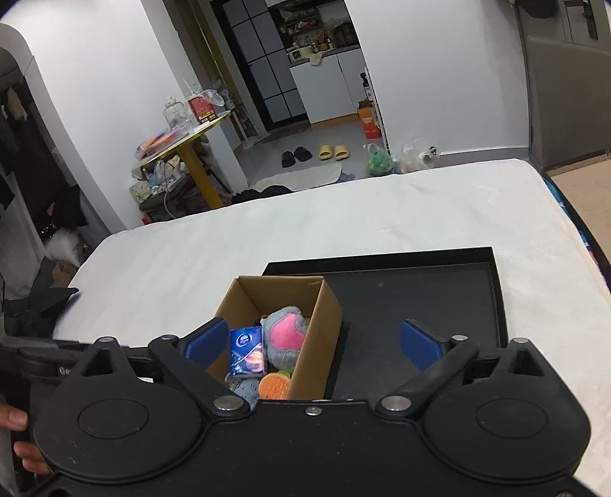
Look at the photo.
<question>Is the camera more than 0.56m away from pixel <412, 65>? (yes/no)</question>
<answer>yes</answer>
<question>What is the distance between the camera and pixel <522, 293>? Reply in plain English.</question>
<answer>That's 0.307m.</answer>
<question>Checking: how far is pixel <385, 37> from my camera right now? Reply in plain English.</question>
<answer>Somewhere near 1.009m.</answer>
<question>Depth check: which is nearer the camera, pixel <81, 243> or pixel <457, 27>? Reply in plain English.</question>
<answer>Pixel <457, 27> sits closer.</answer>
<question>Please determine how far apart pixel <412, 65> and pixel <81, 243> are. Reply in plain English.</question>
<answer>Around 2.626m, point to point.</answer>
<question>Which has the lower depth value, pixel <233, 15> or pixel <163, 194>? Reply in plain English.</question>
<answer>Pixel <163, 194> is the nearer one.</answer>
